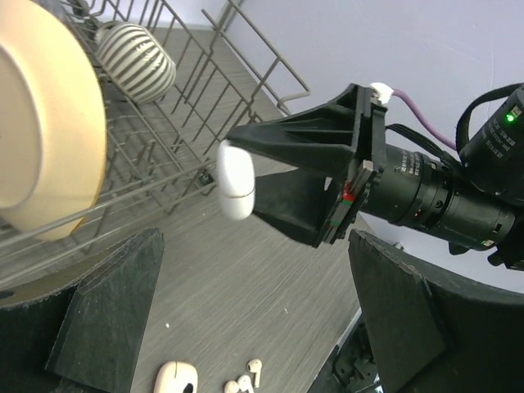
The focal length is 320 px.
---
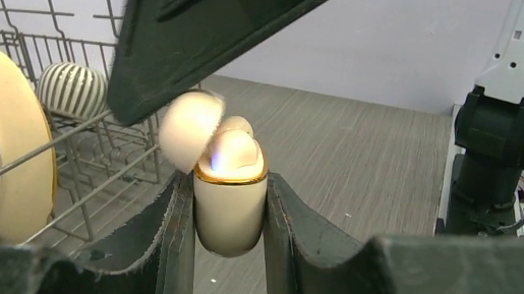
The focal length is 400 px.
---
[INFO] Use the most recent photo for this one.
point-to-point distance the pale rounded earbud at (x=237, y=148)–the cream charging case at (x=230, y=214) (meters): 0.019
